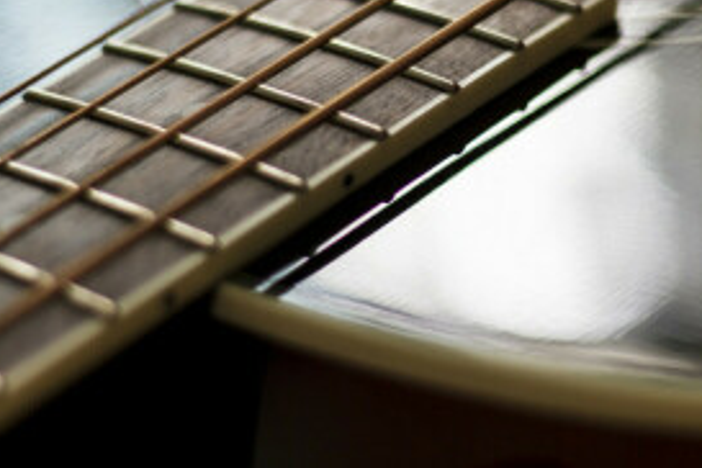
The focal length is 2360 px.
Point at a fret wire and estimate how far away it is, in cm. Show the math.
Position in the image: (309, 32)
Opposite edges: (176, 3), (459, 86)
Apparent size = sqrt((459 - 176)^2 + (86 - 3)^2) = 295 px
Real size: about 4.7 cm
Distance = focal length * real size / apparent size = 2360 * 4.7 / 295 = 37.6 cm
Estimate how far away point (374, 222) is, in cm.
35.0
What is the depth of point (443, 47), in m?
0.38
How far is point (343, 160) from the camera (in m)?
0.35
